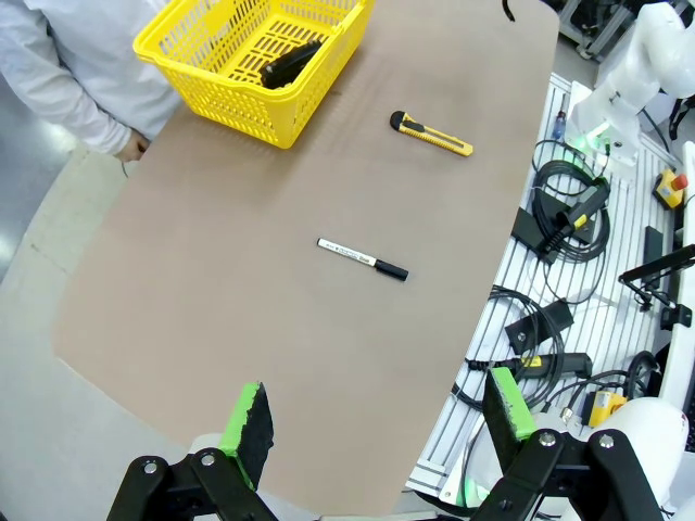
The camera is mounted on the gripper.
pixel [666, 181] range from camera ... 0.761 m
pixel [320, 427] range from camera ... 0.505 m
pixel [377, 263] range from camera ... 0.555 m
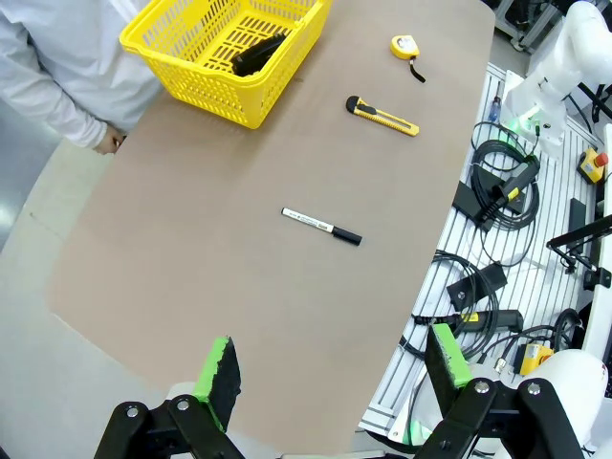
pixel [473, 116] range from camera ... 0.638 m
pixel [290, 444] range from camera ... 0.480 m
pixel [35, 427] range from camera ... 1.133 m
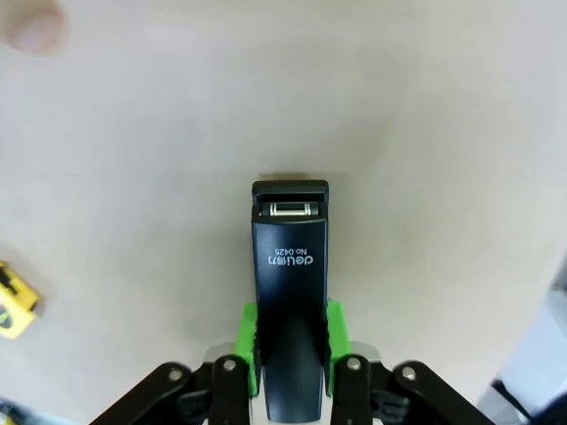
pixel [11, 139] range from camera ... 0.146 m
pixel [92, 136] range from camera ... 0.148 m
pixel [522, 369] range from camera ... 1.317 m
